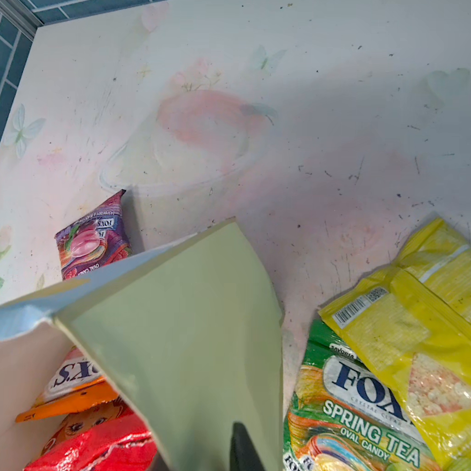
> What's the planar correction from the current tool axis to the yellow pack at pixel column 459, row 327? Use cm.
right 19.1 cm, down 5.3 cm
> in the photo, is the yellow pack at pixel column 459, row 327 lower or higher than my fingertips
higher
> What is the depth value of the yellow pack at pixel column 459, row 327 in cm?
22.7 cm
